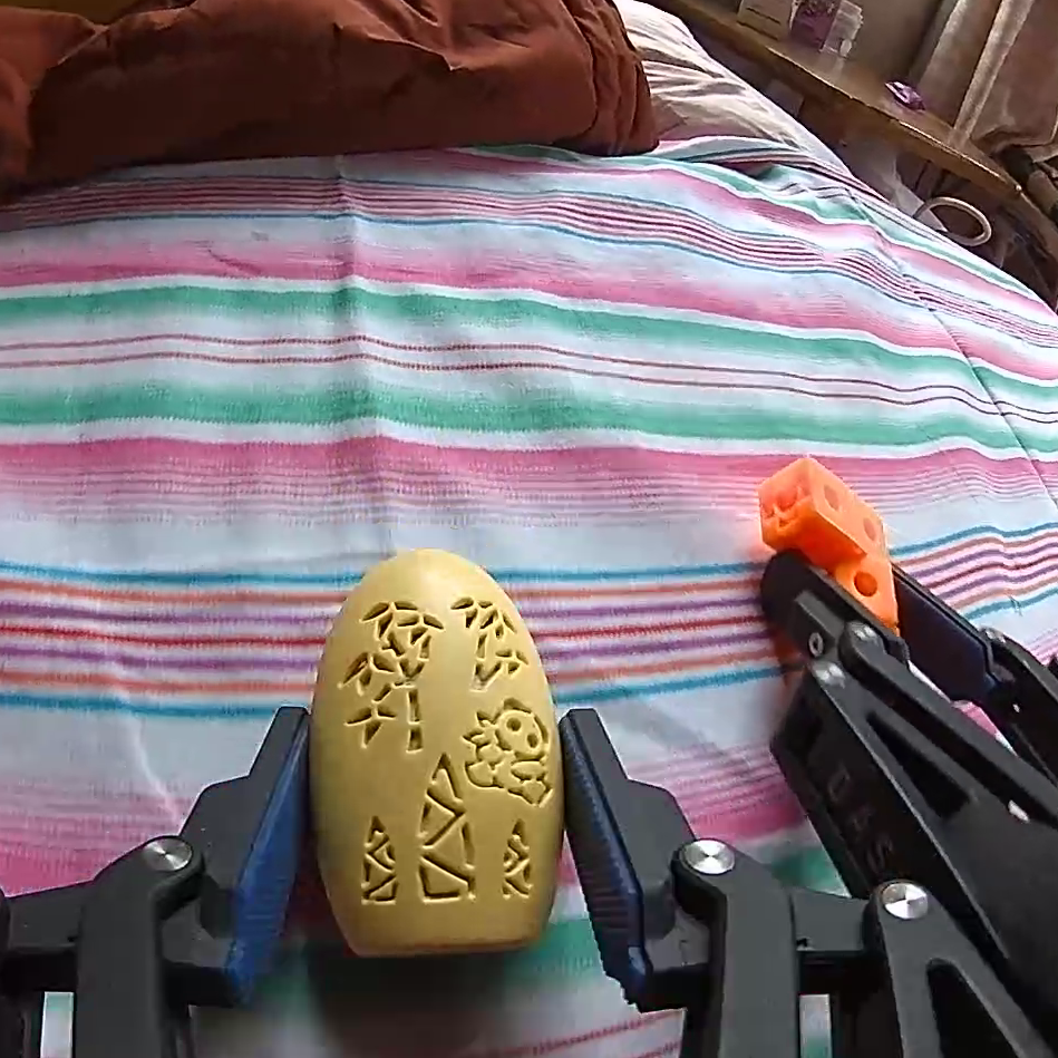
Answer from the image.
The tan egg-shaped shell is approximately 3.9cm in width.
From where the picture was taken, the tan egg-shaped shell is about 9.8cm away.
